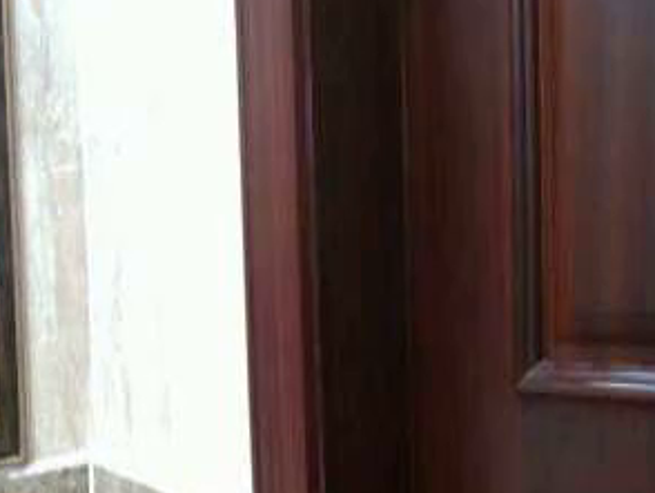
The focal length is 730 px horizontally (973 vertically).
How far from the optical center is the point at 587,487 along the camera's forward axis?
1.572ft

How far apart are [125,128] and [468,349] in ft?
1.573

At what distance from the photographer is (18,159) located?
0.894 meters

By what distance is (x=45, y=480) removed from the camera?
0.878m

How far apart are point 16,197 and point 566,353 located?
2.124 feet

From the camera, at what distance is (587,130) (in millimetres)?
487

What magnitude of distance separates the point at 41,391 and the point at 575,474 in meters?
0.651

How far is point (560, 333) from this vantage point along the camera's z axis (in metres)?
0.505

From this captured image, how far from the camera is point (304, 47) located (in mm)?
580

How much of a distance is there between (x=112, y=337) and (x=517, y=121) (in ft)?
1.801

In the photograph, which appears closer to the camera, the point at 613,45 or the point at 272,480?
the point at 613,45

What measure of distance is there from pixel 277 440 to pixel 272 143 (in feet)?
0.573

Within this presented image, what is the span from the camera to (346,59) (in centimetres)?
59.9

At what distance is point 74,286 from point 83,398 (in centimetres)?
10.2

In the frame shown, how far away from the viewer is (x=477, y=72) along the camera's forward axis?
1.861ft

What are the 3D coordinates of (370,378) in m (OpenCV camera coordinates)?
(0.038, 0.081, 0.599)

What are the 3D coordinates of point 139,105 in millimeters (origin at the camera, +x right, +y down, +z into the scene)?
(-198, -111, 852)

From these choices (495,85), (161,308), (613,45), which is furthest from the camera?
(161,308)

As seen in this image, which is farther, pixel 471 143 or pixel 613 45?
pixel 471 143

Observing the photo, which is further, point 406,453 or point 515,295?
point 406,453

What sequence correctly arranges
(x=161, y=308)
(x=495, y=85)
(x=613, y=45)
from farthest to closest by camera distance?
(x=161, y=308), (x=495, y=85), (x=613, y=45)

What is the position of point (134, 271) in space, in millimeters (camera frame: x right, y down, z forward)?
(-207, 23, 849)

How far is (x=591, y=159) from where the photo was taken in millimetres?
484
